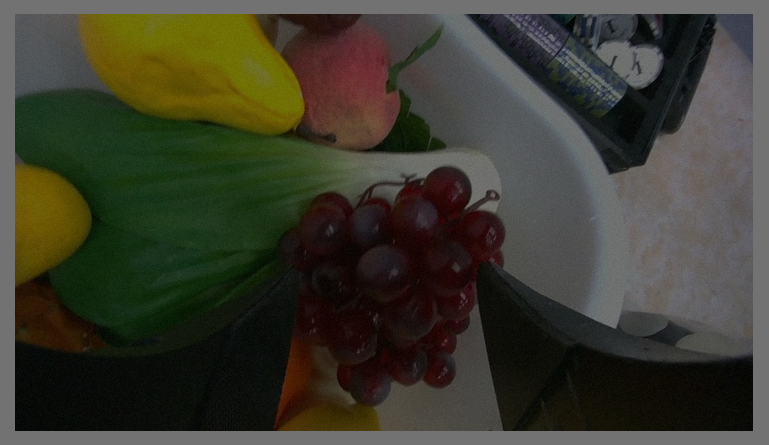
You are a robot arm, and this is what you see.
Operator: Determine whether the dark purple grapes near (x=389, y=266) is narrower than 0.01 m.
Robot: No
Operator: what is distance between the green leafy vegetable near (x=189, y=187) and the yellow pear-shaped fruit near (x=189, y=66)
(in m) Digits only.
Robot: 0.050
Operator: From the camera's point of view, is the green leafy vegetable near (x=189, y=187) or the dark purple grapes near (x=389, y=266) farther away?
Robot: green leafy vegetable
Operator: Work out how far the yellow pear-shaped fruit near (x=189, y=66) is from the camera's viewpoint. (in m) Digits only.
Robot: 0.145
